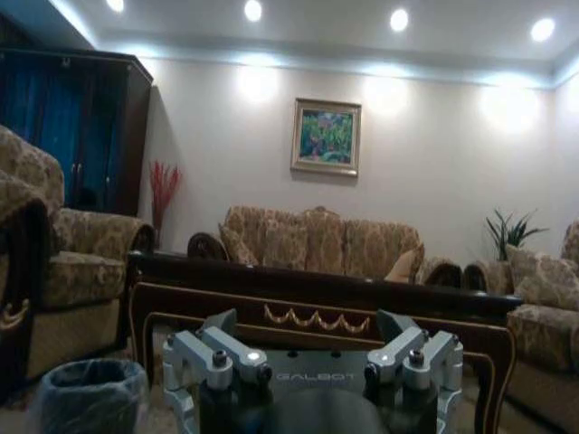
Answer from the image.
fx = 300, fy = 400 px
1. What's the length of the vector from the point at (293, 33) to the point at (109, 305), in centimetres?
286.6 centimetres
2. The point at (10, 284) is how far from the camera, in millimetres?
1188 millimetres
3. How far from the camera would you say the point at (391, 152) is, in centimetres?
344.1 centimetres
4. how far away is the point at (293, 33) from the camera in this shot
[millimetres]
3445 millimetres
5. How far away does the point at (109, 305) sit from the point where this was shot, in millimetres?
1785 millimetres
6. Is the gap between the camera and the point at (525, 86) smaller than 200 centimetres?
no
